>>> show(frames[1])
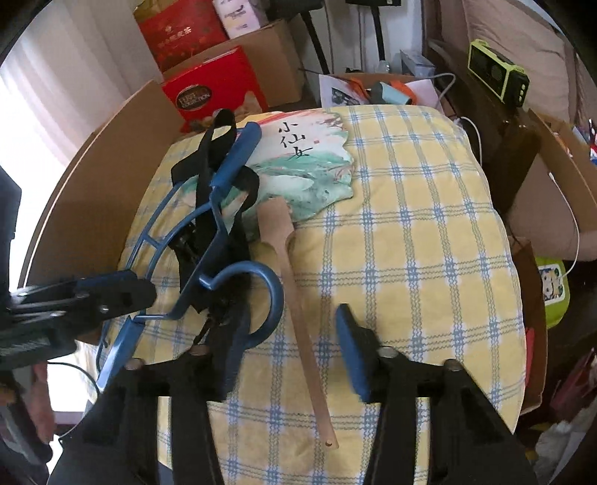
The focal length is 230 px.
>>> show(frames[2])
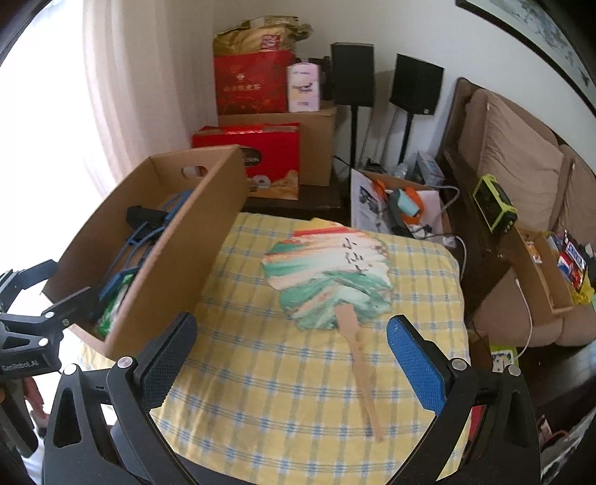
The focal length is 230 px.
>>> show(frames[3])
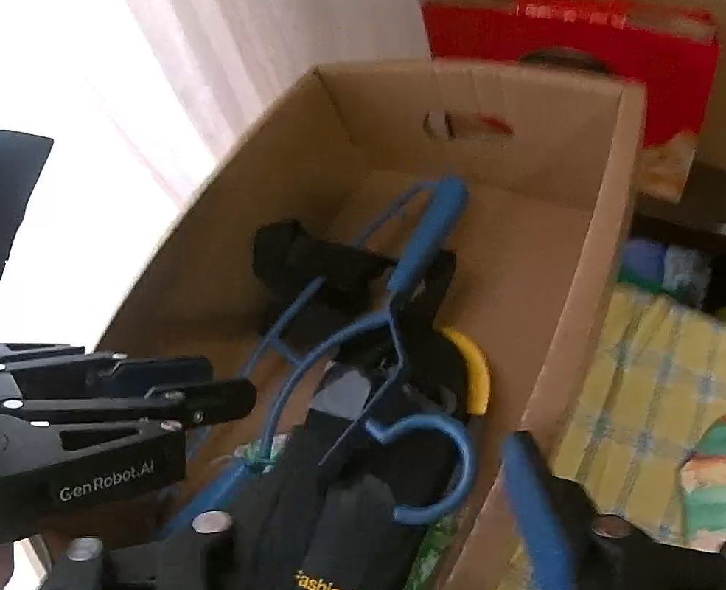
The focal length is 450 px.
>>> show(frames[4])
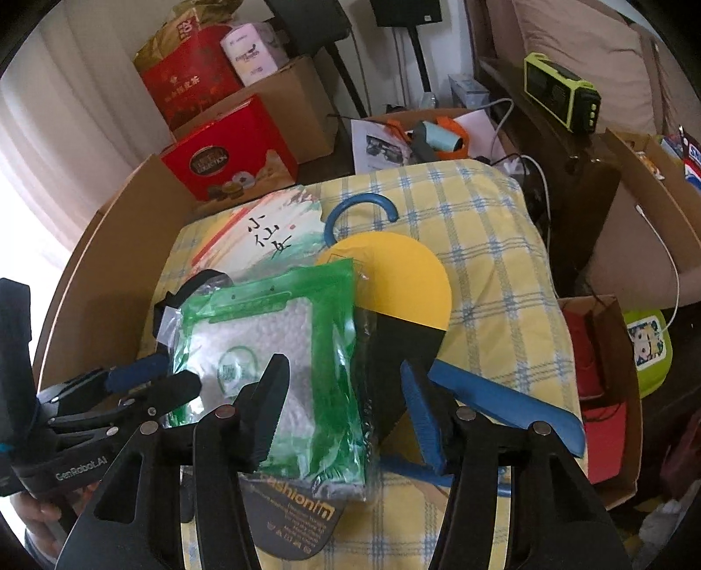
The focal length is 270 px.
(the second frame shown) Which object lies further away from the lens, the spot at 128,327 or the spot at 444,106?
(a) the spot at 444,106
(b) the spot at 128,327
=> a
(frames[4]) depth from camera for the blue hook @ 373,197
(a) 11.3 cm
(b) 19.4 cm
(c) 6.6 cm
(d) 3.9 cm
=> b
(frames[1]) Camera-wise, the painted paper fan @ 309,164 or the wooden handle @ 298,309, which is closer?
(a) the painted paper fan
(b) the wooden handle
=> b
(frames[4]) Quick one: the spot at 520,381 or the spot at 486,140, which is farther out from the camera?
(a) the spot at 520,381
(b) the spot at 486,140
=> b
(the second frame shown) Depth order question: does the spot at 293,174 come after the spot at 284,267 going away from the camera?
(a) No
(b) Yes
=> b
